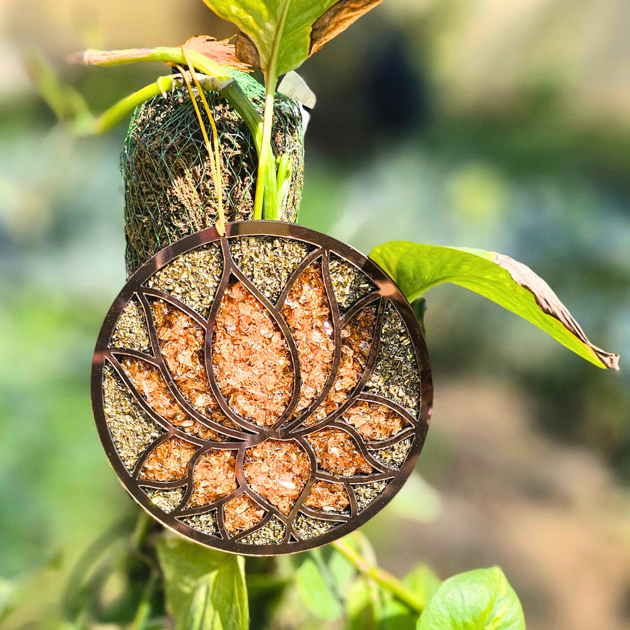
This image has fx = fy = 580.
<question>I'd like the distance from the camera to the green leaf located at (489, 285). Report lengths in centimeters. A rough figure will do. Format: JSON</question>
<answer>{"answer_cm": 16}</answer>
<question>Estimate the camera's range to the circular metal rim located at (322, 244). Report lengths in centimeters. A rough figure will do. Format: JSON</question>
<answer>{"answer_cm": 16}</answer>
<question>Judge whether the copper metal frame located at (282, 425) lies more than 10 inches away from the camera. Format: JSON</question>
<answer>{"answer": false}</answer>
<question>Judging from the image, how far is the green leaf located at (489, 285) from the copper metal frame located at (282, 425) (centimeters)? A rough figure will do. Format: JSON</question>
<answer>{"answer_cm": 7}</answer>
